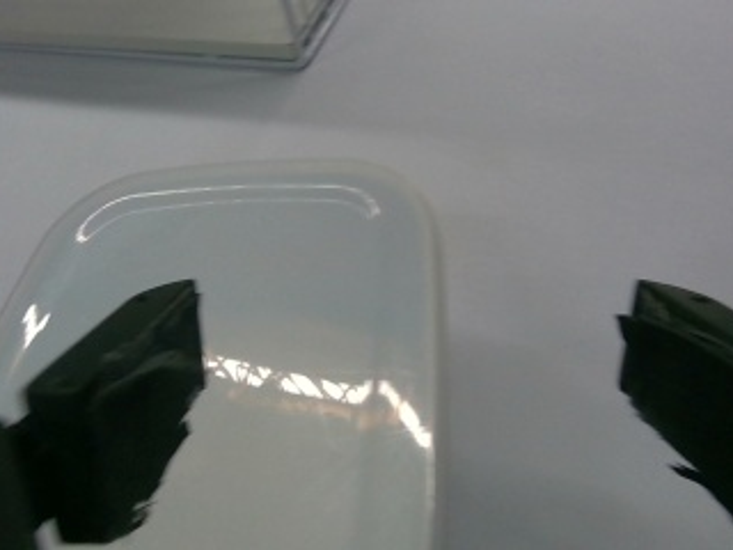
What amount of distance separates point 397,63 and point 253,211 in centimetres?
11.6

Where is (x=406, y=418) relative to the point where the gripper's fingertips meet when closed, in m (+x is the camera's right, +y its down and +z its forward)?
(0.004, 0.040, 0.051)

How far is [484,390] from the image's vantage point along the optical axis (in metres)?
0.17

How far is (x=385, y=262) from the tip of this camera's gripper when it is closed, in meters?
0.09

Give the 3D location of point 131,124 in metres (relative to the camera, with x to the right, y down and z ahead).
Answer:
(-0.129, -0.083, 0.273)

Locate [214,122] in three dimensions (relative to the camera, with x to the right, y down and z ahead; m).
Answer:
(-0.081, -0.081, 0.263)

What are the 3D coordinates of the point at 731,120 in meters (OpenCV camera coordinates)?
(0.157, -0.067, 0.212)

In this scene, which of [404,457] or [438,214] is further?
[438,214]

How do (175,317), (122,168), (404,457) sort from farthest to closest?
(122,168) → (404,457) → (175,317)

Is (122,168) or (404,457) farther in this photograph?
(122,168)

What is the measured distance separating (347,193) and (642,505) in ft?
0.51

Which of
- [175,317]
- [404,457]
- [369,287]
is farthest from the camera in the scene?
[369,287]

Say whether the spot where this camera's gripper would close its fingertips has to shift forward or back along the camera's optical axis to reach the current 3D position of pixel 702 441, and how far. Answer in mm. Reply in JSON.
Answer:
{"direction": "back", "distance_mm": 38}

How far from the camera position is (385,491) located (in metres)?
0.15

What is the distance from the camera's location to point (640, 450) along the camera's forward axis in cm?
14.7

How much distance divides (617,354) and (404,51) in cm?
19.3

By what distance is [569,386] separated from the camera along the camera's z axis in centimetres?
16.1

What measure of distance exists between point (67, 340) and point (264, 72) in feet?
0.57

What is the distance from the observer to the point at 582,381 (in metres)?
0.16

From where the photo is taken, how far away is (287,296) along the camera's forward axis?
0.20 m

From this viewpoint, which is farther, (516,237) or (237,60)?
(237,60)

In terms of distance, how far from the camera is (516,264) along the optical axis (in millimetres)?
189

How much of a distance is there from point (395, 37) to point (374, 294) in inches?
6.51

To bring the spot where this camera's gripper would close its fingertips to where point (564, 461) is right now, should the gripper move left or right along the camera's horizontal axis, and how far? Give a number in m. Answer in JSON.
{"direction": "right", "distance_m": 0.050}

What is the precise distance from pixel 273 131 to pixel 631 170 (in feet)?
0.54

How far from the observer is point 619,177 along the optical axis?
0.20 metres

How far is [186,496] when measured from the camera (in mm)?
162
